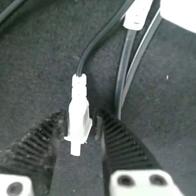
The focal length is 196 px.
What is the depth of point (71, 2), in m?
0.099
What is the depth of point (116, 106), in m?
0.127
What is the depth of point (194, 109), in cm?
12.8
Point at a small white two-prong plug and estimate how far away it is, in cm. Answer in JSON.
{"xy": [79, 120], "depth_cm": 11.9}
